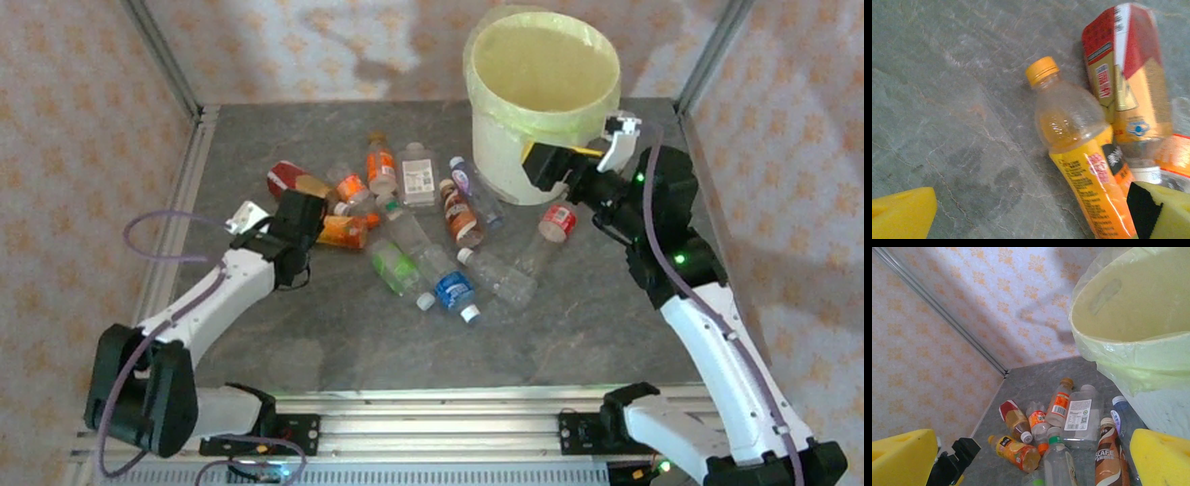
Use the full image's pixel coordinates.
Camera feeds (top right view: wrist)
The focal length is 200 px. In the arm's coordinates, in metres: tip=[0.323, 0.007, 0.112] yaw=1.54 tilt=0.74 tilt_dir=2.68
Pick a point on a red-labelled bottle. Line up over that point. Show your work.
Red-labelled bottle: pixel (1128, 65)
Where the gripper would land: (994, 177)
Error right in the picture ≈ 0.114 m
Error up in the picture ≈ 0.104 m
Picture right, in the arm's axes = (cos(yaw), sin(yaw)) = (cos(1.54), sin(1.54)) = (0.031, 1.000)
Picture up, in the arm's axes = (-sin(yaw), cos(yaw)) = (-1.000, 0.031)
Move = error right × picture right + error up × picture up = 0.114 × (0.031, 1.000) + 0.104 × (-1.000, 0.031) = (-0.100, 0.117) m
Target = tip + move = (0.323, 0.007) + (-0.100, 0.117) = (0.223, 0.124) m
Length of the move = √((-0.100)² + 0.117²) = 0.154 m
Lined up before moving (within 0.02 m)? 0.154 ≥ 0.02, so no
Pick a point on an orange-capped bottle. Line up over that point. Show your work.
Orange-capped bottle: pixel (1080, 144)
Where the gripper would land: (994, 177)
Error right in the picture ≈ 0.058 m
Error up in the picture ≈ 0.028 m
Picture right, in the arm's axes = (cos(yaw), sin(yaw)) = (cos(1.54), sin(1.54)) = (0.031, 1.000)
Picture up, in the arm's axes = (-sin(yaw), cos(yaw)) = (-1.000, 0.031)
Move = error right × picture right + error up × picture up = 0.058 × (0.031, 1.000) + 0.028 × (-1.000, 0.031) = (-0.026, 0.059) m
Target = tip + move = (0.323, 0.007) + (-0.026, 0.059) = (0.297, 0.066) m
Length of the move = √((-0.026)² + 0.059²) = 0.064 m
Lined up before moving (within 0.02 m)? 0.064 ≥ 0.02, so no
